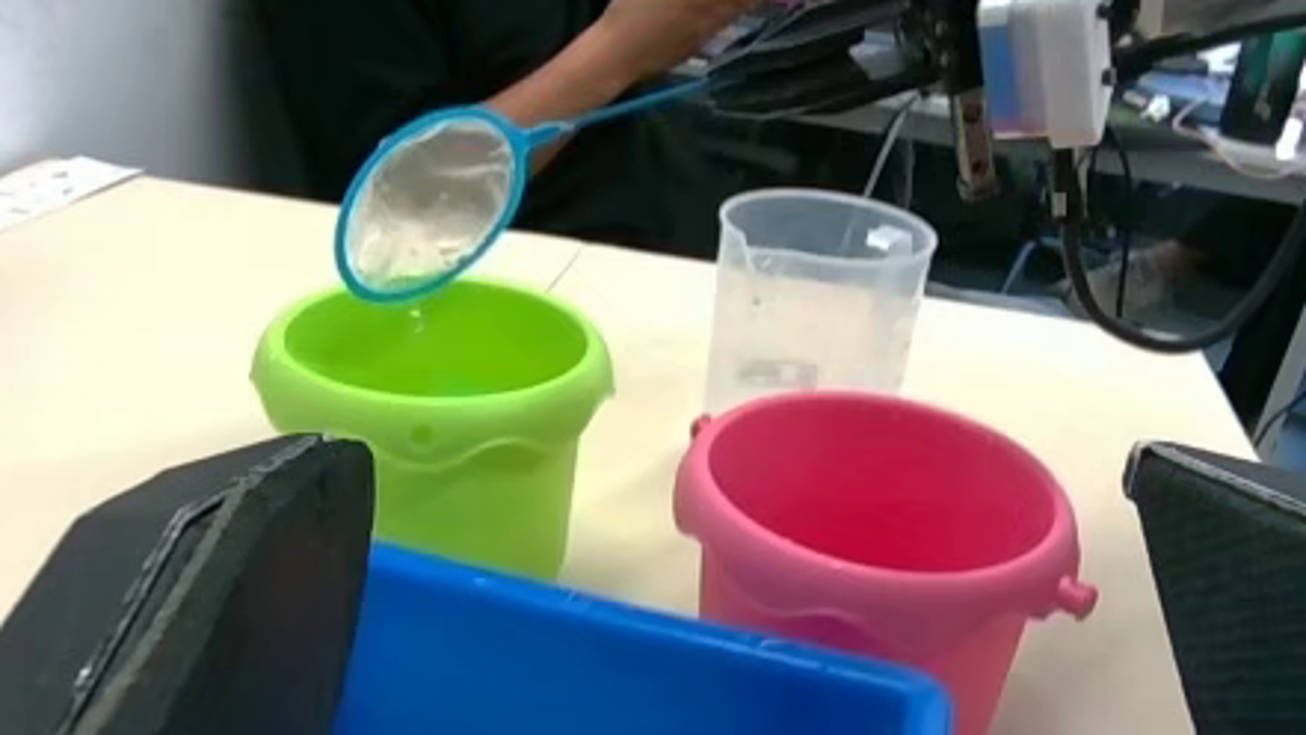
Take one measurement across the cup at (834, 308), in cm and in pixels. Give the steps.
Physical size: about 9.6 cm
Endpoints: (716, 298), (917, 315)
Size in pixels = sqrt((917 - 716)^2 + (315 - 298)^2) = 202 px
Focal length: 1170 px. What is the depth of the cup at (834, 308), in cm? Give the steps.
Distance = focal length * physical size / size in pixels = 1170 * 9.6 / 202 = 55.6 cm
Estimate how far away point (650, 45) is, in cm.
88.1
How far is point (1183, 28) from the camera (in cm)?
39.7
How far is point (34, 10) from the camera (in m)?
0.839
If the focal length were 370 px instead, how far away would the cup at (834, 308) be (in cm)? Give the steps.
Distance = focal length * physical size / size in pixels = 370 * 9.6 / 202 = 17.6 cm
